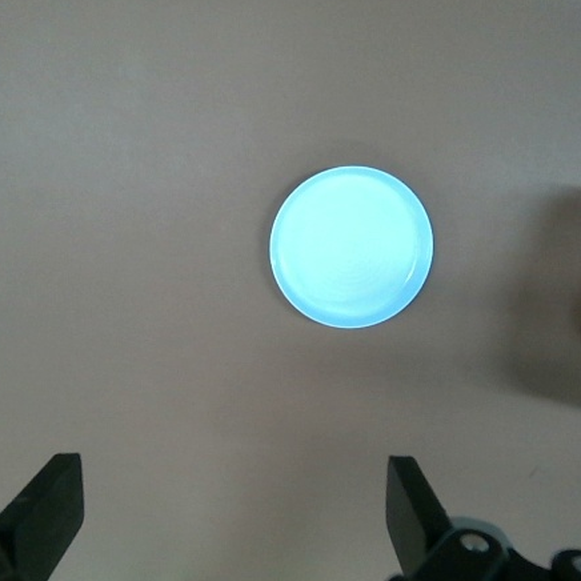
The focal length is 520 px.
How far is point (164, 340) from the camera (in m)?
0.630
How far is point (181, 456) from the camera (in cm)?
65.4
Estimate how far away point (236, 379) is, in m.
0.636
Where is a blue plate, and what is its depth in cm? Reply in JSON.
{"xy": [352, 240], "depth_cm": 60.1}
